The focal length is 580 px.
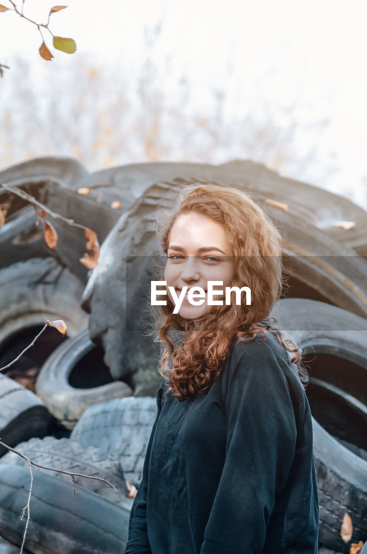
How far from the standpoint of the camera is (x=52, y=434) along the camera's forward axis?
371 centimetres

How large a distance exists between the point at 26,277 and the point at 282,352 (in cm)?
424

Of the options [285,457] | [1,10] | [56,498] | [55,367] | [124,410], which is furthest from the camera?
[55,367]

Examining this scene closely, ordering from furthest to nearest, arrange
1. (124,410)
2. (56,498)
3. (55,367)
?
(55,367)
(124,410)
(56,498)

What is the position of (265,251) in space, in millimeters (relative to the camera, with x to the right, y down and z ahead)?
(200, -63, 1412)

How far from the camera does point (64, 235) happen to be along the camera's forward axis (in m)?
4.73

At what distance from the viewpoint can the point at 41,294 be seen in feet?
16.7

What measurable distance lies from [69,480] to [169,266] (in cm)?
146

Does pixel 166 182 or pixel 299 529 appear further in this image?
pixel 166 182

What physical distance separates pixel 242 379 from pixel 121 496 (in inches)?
67.7

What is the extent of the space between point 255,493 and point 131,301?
233cm

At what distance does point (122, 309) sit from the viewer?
348 cm

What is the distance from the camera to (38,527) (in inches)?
94.0

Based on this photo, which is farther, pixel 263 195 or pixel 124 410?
pixel 263 195

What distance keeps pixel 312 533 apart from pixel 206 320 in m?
0.52

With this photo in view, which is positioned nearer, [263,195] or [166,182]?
[166,182]

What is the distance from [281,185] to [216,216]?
14.3ft

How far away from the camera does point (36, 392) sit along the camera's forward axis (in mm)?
4309

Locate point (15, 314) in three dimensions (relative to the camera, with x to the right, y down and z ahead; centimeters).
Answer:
(-147, 33, 510)

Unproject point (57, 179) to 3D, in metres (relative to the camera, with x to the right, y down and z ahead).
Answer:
(-1.23, -0.95, 5.71)

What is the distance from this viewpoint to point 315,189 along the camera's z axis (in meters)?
5.72

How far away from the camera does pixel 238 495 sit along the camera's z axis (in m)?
1.14

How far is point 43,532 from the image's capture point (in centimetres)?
238
